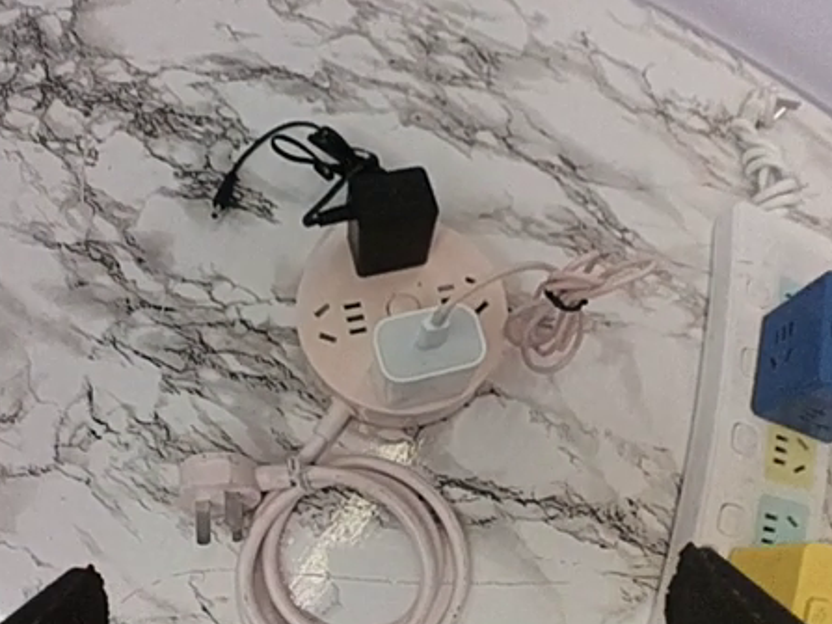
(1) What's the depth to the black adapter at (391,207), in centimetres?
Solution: Around 26.7 cm
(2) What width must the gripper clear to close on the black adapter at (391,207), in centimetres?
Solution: Around 3.9 cm
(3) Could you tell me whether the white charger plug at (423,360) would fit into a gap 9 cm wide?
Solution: Yes
